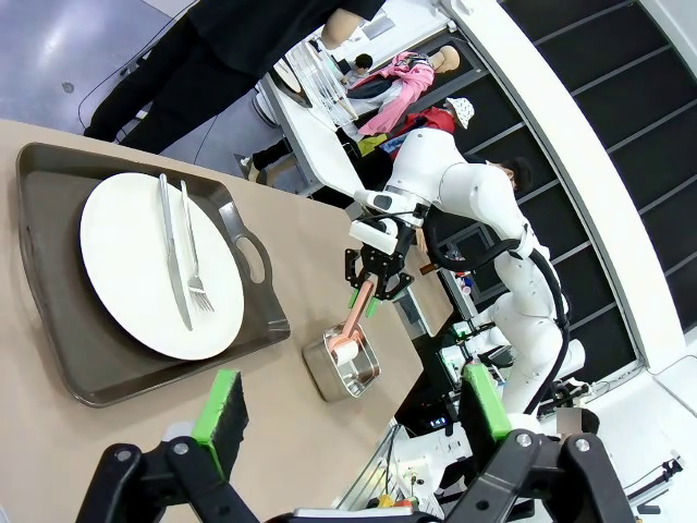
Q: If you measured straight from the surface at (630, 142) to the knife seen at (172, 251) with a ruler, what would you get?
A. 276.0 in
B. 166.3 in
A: B.
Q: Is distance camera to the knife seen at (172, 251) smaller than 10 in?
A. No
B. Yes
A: A.
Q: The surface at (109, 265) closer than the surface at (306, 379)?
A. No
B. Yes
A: B.
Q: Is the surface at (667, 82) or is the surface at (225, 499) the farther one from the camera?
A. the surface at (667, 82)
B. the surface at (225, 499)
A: A.
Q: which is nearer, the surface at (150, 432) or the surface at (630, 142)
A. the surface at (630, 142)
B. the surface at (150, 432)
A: B.
